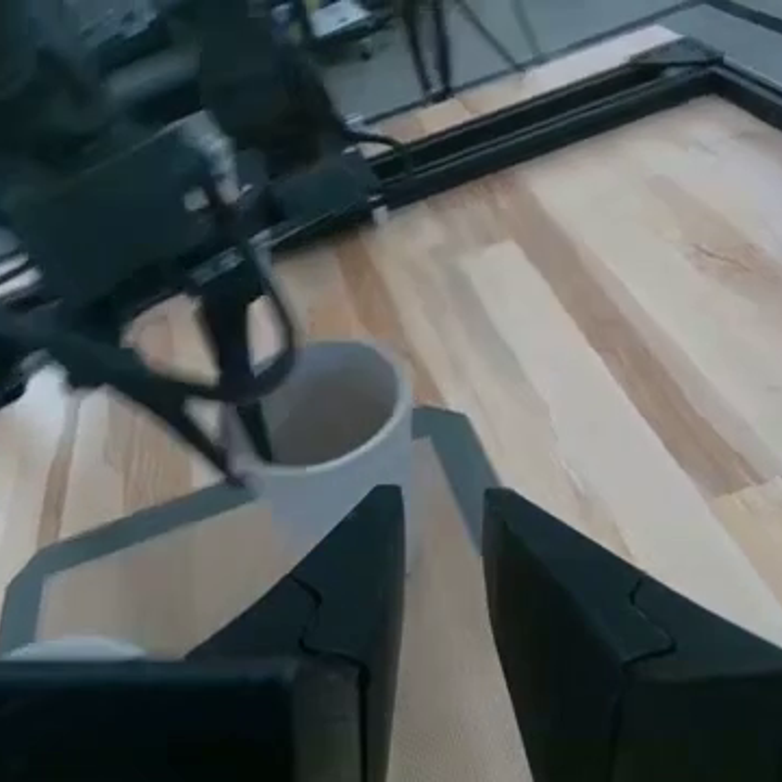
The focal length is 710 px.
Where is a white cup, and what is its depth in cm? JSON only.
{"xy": [335, 413], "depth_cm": 33.1}
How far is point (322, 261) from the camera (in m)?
0.59
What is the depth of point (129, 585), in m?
0.40
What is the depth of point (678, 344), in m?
0.41
